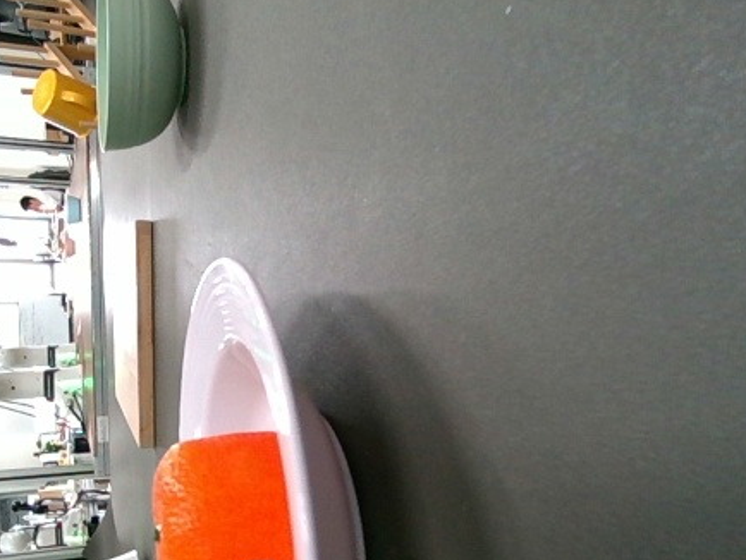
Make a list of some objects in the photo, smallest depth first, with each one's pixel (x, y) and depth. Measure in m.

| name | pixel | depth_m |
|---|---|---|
| wooden board | [131, 263] | 0.703 |
| yellow mug | [66, 102] | 0.897 |

